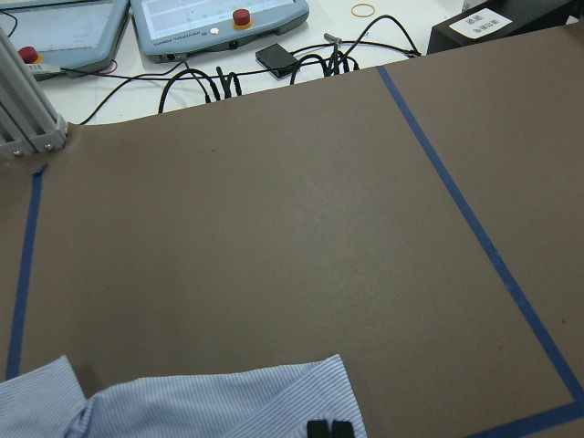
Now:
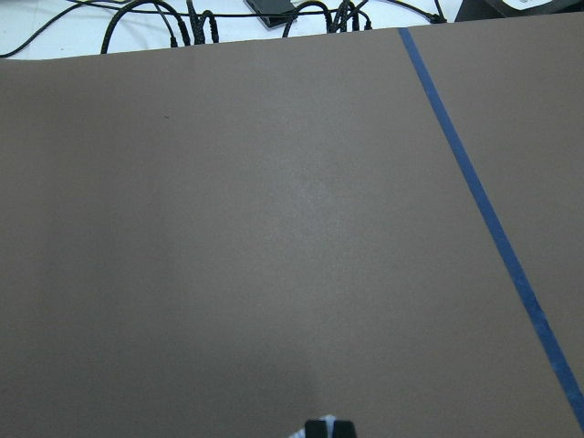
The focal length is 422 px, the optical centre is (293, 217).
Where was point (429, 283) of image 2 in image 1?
[413, 241]
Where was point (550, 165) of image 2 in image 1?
[500, 151]
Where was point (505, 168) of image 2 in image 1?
[465, 157]
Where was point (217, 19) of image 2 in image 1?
[239, 77]
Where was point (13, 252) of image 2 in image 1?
[120, 251]
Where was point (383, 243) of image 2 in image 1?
[377, 218]
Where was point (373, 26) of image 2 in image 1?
[360, 67]
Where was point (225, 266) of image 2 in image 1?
[267, 245]
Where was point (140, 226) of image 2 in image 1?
[205, 225]
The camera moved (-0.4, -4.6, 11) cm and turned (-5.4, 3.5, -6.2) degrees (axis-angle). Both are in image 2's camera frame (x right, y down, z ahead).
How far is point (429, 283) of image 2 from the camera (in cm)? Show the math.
Match in image 1: (413, 241)
Lens distortion: small
Corrected for the turn = (413, 241) rotated by (5.4, -3.5, 6.2) degrees = (384, 212)
Parallax in y = 212 − 283 = -71 px
Pixels from centre = 212 − 217 = -5 px
Depth = (focal length × move down − pixels from centre × move ahead) ÷ parallax = (422 × (-4.6) − (-5) × 11) ÷ (-71) = (-1941.2 − (-55)) ÷ (-71) = -1886.2 ÷ (-71) = 26.6 cm
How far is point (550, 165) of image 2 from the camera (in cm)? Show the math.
Match in image 1: (500, 151)
Lens distortion: small
Corrected for the turn = (500, 151) rotated by (5.4, -3.5, 6.2) degrees = (480, 133)
Parallax in x = 480 − 550 = -70 px
Pixels from centre = 480 − 293 = 187 px
Depth = (focal length × move right − pixels from centre × move ahead) ÷ parallax = (422 × (-0.4) − 187 × 11) ÷ (-70) = (-168.8 − 2057) ÷ (-70) = -2225.8 ÷ (-70) = 31.8 cm
